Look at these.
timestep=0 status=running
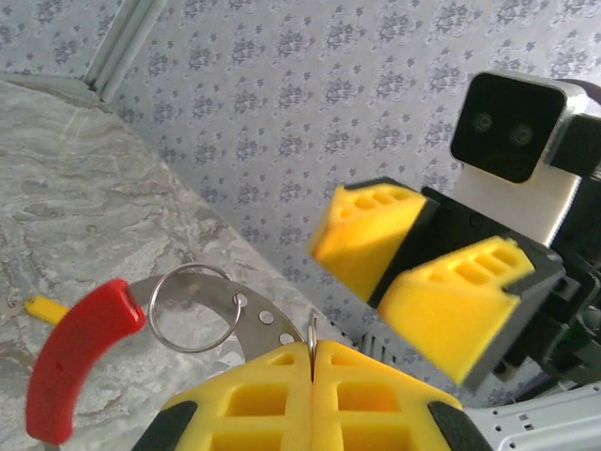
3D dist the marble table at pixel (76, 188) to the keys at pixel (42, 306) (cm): 19.0
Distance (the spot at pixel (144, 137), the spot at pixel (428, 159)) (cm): 55.5
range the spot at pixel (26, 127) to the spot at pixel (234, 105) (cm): 32.6
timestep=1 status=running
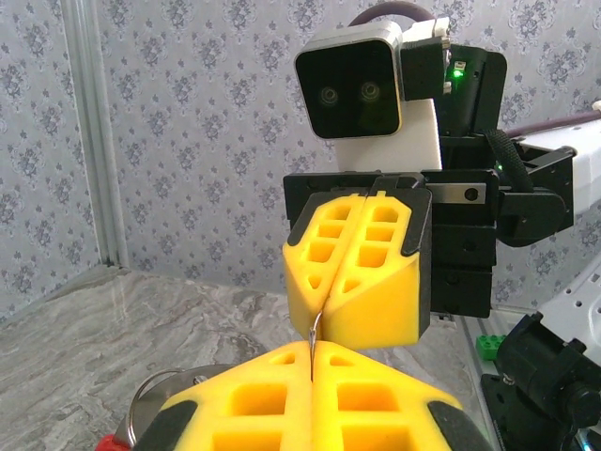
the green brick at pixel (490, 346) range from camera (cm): 55.4
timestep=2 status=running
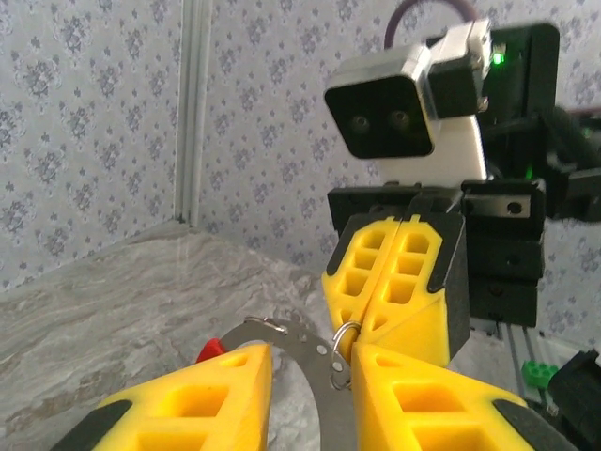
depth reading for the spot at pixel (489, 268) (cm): 17.3
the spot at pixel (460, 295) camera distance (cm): 14.7
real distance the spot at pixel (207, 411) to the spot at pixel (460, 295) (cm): 11.1
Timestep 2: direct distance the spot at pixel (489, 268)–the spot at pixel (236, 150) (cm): 71.2
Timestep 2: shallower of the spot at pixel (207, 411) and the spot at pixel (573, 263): spot at pixel (207, 411)
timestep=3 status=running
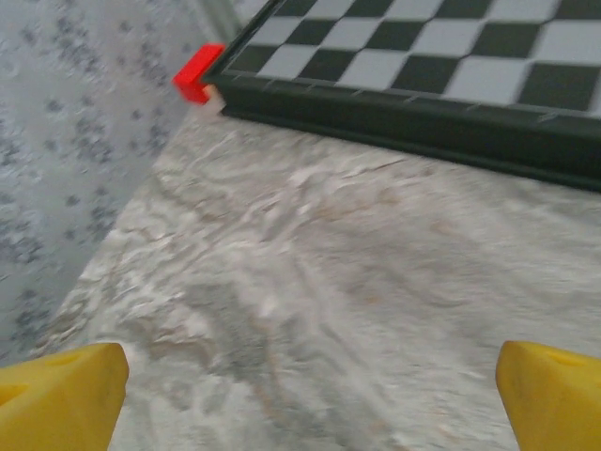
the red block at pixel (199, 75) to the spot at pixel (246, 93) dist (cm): 8.0
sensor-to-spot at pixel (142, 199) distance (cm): 33.7
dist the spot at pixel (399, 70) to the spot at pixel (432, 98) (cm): 4.0
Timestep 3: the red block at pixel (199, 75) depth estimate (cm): 36.9
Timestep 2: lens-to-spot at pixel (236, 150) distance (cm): 81.7
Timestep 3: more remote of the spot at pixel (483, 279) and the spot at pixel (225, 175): spot at pixel (225, 175)
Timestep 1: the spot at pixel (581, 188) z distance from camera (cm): 26.2
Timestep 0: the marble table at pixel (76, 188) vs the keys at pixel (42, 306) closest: keys
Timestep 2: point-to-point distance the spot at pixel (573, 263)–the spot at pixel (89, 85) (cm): 86.7
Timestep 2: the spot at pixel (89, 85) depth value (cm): 59.3
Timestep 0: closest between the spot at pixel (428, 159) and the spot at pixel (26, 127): spot at pixel (26, 127)
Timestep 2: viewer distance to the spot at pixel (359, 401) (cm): 8.2
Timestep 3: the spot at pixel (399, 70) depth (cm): 26.1
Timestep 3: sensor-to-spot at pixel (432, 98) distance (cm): 23.7
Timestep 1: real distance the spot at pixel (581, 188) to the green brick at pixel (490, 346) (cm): 36.9
